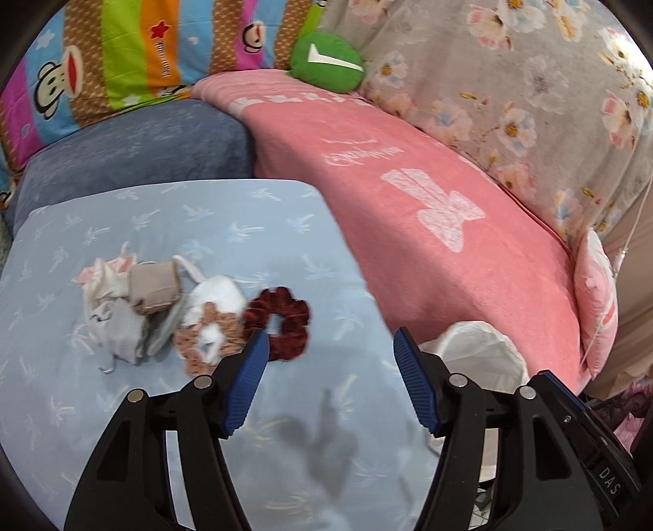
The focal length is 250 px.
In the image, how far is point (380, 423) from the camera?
234mm

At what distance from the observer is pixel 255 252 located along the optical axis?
0.329 metres

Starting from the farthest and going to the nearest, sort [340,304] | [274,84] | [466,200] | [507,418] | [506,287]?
[274,84] → [466,200] → [506,287] → [340,304] → [507,418]

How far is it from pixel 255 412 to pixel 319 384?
75mm

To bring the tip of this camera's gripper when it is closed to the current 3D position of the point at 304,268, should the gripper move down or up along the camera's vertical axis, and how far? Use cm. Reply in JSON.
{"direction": "up", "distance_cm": 3.3}

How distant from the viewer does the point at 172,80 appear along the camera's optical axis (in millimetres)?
554

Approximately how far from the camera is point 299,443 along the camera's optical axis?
0.200m

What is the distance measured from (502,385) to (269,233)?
0.489 meters

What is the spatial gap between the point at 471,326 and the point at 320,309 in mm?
238

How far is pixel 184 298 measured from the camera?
222 mm

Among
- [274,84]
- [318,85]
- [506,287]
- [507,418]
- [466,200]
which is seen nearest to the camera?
[507,418]

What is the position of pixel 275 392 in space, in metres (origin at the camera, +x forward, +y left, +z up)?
(0.226, 0.057, -0.126)

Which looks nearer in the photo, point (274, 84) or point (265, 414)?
point (265, 414)

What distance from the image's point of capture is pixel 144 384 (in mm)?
181

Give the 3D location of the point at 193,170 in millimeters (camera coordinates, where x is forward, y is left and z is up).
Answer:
(543, 358, 249)

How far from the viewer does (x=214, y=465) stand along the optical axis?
4.3 cm

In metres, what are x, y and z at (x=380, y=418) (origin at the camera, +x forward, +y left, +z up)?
(0.238, -0.054, -0.166)

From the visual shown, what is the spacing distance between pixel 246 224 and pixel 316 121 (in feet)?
1.355

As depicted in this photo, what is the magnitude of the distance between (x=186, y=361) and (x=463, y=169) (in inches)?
34.69

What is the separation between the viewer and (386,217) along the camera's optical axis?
42.1cm

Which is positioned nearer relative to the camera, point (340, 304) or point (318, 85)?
point (340, 304)

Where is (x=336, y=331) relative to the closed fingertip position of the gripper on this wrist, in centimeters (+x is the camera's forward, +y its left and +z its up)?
(16.3, -0.5, -4.2)

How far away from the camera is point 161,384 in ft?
0.620

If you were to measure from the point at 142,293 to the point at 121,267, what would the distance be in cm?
11.0

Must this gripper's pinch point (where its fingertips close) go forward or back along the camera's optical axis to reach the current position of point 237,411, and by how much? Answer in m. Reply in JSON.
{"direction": "back", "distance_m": 0.059}

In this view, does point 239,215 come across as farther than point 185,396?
Yes

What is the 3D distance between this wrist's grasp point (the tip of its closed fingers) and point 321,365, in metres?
0.150
